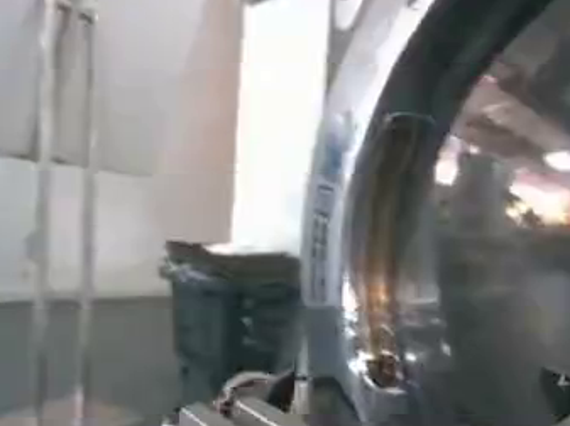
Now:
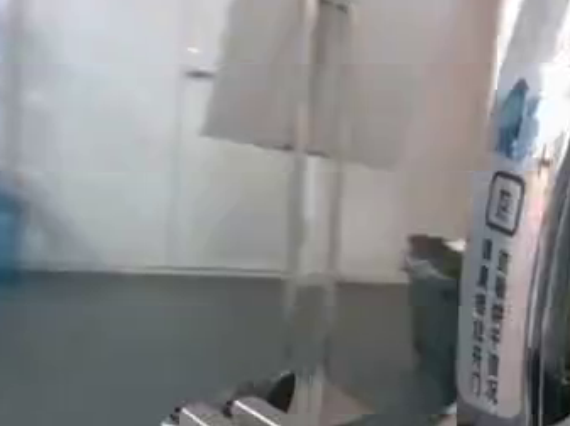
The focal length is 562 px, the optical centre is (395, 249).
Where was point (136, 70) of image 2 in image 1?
out of view
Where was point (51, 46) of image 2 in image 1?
out of view
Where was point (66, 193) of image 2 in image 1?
out of view
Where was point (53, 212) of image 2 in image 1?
out of view
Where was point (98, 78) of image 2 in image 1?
out of view
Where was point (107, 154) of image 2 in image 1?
out of view
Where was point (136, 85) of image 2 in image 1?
out of view
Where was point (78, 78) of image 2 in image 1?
out of view
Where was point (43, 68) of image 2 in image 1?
out of view
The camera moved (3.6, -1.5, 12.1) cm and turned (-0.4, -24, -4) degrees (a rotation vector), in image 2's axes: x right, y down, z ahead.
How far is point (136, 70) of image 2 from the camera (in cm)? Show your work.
Same point in image 1: out of view, so can't triangulate
Depth by eye ≈ 261.5 cm
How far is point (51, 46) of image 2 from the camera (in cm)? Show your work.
Same point in image 1: out of view, so can't triangulate
Depth by eye ≈ 246.4 cm
